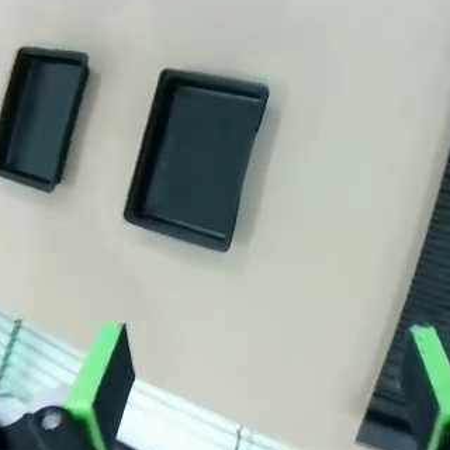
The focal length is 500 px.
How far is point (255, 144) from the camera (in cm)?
56.8
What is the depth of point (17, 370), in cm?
83.7
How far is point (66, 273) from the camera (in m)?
0.642
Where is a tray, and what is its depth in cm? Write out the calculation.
Position in the image: (204, 121)
Opposite edges: (174, 236), (215, 76)
Size in pixels = √((215 - 174)² + (236 - 76)²) = 165 px
Actual size ≈ 18.8 cm
Depth = focal length · actual size / size in pixels = 500 · 18.8 / 165 = 57.0 cm
